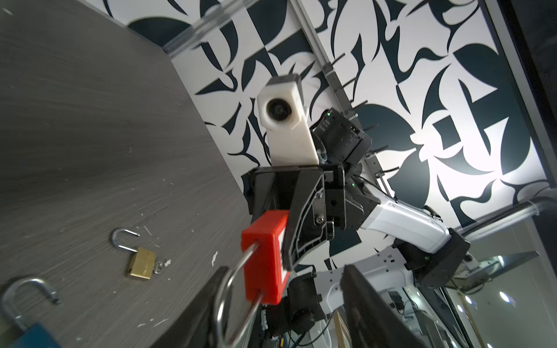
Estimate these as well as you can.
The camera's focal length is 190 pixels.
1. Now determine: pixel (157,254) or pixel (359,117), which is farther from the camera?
Pixel (359,117).
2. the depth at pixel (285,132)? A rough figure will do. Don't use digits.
One hundred seventy-seven millimetres.
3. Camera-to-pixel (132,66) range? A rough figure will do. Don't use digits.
Four hundred forty-six millimetres.
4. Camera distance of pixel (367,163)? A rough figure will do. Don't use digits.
Six hundred seventy-seven millimetres.
